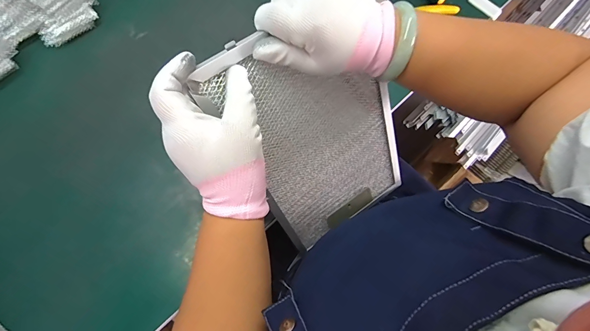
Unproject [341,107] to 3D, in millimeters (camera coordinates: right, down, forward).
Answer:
(56, -70, 376)

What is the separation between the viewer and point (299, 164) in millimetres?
387

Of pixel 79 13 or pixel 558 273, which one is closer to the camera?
pixel 558 273

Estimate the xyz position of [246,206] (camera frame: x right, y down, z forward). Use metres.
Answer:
(-0.041, 0.035, 0.263)

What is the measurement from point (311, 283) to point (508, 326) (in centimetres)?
14.7

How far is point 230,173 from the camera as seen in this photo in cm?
25.0

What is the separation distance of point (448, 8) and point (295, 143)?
0.380 metres

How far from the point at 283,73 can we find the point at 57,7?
0.390m

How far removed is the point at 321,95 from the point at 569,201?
0.234 metres

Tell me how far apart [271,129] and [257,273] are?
145 millimetres

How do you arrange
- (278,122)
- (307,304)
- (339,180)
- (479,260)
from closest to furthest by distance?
(479,260) → (307,304) → (278,122) → (339,180)

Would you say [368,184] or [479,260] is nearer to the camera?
[479,260]

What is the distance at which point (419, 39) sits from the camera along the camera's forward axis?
284mm

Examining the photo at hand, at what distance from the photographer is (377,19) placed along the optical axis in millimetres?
278

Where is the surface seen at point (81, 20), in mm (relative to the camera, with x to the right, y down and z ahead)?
(-327, -222, 476)

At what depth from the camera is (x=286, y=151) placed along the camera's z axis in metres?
0.362

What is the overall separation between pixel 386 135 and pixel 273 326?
0.302m

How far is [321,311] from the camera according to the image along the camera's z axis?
244mm

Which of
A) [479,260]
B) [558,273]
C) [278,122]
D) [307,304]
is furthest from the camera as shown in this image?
[278,122]

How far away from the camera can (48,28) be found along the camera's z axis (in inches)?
18.46

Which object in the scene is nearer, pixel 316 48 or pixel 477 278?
pixel 477 278

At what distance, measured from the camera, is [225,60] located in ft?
0.861

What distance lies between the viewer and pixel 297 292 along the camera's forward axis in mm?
275
